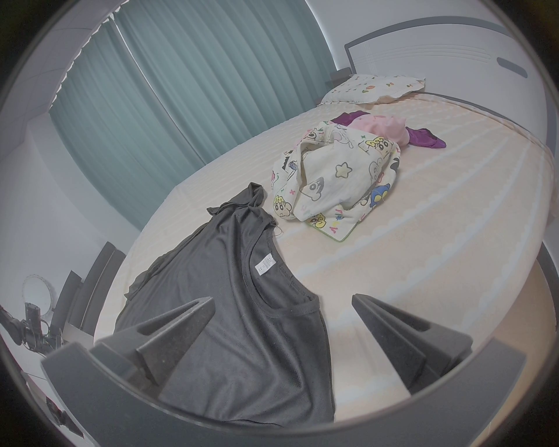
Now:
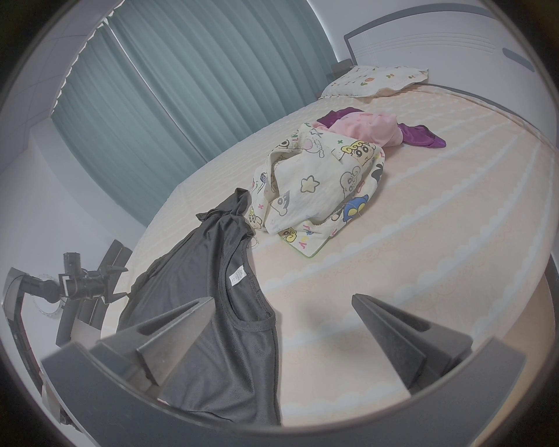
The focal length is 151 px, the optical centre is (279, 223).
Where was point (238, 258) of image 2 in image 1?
[263, 248]
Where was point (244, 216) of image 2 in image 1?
[262, 207]
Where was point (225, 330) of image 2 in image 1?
[258, 322]
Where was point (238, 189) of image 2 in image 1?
[251, 184]
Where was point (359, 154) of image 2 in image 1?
[381, 148]
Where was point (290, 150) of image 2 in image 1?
[317, 142]
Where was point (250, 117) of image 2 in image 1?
[251, 122]
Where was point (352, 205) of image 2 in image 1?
[377, 192]
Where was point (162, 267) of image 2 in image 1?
[167, 264]
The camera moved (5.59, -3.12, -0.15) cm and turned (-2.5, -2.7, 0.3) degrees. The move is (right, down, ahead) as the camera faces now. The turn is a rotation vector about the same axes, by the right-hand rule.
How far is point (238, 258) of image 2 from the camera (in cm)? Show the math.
In image 1: (263, 248)
Lens distortion: small
With the camera's turn undone = (263, 248) rotated by (2.5, 2.7, -0.3) degrees = (270, 241)
Disparity in x = 270 - 238 = 32 px
Pixels from centre = 270 - 279 = -9 px
Depth = (focal length × move right - pixels from centre × move ahead) / disparity = (151 × 5.59 - (-9) × (-0.15)) / 32 = (844.09 - 1.35) / 32 = 842.74 / 32 = 26.3 cm
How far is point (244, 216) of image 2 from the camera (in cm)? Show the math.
In image 1: (262, 207)
Lens distortion: small
With the camera's turn undone = (262, 207) rotated by (2.5, 2.7, -0.3) degrees = (269, 200)
Disparity in x = 269 - 244 = 25 px
Pixels from centre = 269 - 279 = -10 px
Depth = (focal length × move right - pixels from centre × move ahead) / disparity = (151 × 5.59 - (-10) × (-0.15)) / 25 = (844.09 - 1.5) / 25 = 842.59 / 25 = 33.7 cm
